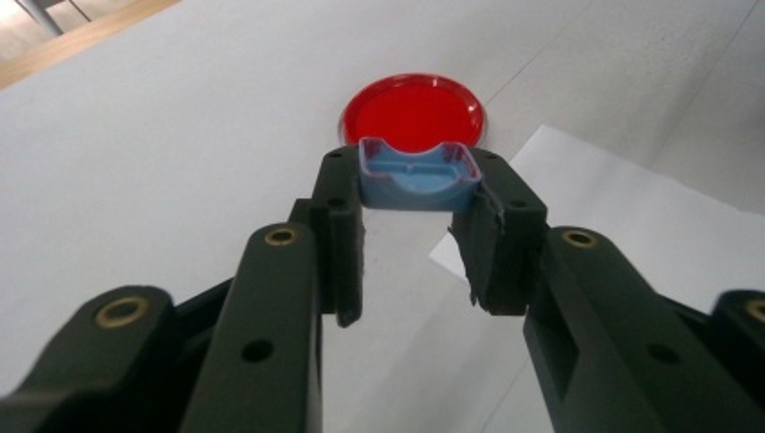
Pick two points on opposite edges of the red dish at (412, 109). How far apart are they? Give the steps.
Actual size ~ 7.6 cm
Opposite edges: (343, 112), (484, 112)
Size in pixels = 484 - 343 = 141 px
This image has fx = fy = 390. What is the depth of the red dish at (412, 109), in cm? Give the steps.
Distance = focal length * actual size / size in pixels = 390 * 7.6 / 141 = 21.0 cm
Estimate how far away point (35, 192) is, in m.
0.223
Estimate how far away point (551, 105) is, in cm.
22.9
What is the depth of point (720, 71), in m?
0.234
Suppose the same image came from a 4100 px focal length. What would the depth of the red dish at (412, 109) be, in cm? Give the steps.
Distance = focal length * actual size / size in pixels = 4100 * 7.6 / 141 = 221.0 cm
